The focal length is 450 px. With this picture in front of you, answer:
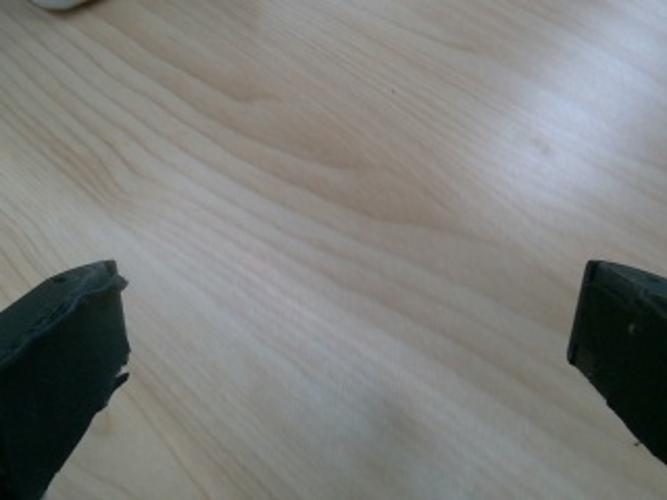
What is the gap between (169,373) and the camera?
0.435 ft

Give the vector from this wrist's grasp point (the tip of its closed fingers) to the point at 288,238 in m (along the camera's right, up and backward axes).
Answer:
(-0.019, 0.011, -0.048)

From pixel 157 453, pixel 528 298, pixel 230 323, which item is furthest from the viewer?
pixel 528 298

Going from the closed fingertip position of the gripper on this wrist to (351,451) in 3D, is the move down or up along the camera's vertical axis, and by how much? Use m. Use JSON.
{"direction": "down", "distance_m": 0.052}

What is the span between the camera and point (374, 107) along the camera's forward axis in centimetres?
19.9

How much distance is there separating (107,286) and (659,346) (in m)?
0.092

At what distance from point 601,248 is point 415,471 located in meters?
0.117

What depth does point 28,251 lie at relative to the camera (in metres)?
0.142

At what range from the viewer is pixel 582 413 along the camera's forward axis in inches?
5.92

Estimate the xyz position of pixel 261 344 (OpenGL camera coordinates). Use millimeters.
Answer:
(-23, -30, -141)

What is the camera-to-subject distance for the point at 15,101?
0.551 feet

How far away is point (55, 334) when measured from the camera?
0.213 feet

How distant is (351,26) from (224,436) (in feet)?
0.634

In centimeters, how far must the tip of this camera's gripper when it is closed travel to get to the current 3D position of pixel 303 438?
5.3

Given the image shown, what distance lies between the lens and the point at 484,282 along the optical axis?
0.548 feet

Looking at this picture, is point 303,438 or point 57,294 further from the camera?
point 303,438

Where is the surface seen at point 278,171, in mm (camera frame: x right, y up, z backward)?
(-21, 30, -174)

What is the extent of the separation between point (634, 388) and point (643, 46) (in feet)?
0.836

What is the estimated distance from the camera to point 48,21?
0.622 ft

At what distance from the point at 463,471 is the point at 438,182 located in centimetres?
10.6

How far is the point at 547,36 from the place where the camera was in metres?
0.246

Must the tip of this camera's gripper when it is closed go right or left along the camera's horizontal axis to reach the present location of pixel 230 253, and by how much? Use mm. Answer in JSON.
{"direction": "left", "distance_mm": 38}

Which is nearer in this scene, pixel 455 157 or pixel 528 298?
pixel 528 298

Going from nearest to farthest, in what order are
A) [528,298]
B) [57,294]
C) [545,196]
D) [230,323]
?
[57,294] < [230,323] < [528,298] < [545,196]

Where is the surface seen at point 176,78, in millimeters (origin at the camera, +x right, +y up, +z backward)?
(-67, 73, -187)

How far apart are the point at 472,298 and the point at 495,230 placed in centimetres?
3.3
